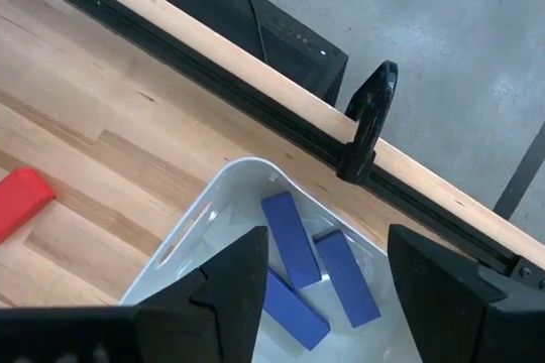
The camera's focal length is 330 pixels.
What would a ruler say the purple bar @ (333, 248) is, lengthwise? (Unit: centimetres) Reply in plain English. The estimated length of the purple bar @ (333, 248) is 7.9 centimetres.
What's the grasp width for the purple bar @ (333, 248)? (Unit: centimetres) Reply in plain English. The width across the purple bar @ (333, 248) works out to 2.5 centimetres.
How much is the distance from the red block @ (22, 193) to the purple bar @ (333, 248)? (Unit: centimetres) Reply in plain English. The actual distance between the red block @ (22, 193) and the purple bar @ (333, 248) is close to 24.6 centimetres.
